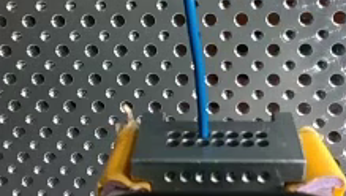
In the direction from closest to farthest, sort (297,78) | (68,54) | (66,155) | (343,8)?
(343,8), (297,78), (68,54), (66,155)

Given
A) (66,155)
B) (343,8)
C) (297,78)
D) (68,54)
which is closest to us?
(343,8)

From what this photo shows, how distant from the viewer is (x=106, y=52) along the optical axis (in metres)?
0.320

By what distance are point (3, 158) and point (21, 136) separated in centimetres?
2.4

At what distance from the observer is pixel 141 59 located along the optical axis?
317 mm

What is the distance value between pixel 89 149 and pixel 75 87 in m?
0.047

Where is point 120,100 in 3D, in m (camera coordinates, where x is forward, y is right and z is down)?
(0.330, -0.036, 0.002)

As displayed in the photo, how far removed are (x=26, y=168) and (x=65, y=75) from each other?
0.265 ft

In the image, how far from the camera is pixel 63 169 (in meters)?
0.362

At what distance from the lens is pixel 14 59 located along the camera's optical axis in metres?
0.333

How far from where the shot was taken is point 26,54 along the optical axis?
0.331m

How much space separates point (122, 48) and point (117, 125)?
0.055m

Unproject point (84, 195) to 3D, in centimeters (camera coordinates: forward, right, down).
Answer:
(36.3, -6.5, 7.2)

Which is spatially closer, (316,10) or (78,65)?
(316,10)

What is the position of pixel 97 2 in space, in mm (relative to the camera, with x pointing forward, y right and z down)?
(309, -49, -62)

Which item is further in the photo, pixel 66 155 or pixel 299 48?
pixel 66 155

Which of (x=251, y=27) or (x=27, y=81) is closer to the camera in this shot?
(x=251, y=27)

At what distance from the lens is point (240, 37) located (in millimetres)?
299

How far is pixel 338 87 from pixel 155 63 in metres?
0.120

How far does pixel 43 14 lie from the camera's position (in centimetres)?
31.8

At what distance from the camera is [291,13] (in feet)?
0.944

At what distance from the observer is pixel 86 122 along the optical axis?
344 mm
